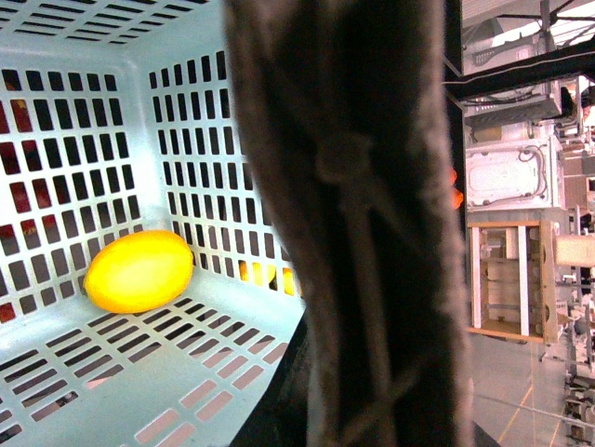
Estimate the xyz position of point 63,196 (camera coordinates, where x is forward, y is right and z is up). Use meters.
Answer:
(0.284, -0.180, 0.025)

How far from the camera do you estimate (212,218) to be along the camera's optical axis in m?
0.321

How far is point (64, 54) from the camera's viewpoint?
0.866 feet

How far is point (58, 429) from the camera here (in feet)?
0.696

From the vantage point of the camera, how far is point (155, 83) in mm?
304

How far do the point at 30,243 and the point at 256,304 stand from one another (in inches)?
6.98

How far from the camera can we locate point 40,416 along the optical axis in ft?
0.727

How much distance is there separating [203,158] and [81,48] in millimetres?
116

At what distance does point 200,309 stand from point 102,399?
0.335 ft

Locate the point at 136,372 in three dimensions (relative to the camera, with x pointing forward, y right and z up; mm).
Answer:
(252, -110, -98)

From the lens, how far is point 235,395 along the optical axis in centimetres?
22.9

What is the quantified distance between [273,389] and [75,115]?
0.283 meters

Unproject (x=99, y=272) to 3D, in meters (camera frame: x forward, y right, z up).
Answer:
(0.292, -0.156, -0.034)

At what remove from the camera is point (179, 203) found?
340mm

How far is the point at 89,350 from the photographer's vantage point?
27.3 centimetres

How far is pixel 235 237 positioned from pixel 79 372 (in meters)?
0.148

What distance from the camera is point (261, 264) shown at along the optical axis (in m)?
0.309

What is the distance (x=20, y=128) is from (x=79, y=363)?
16.8cm
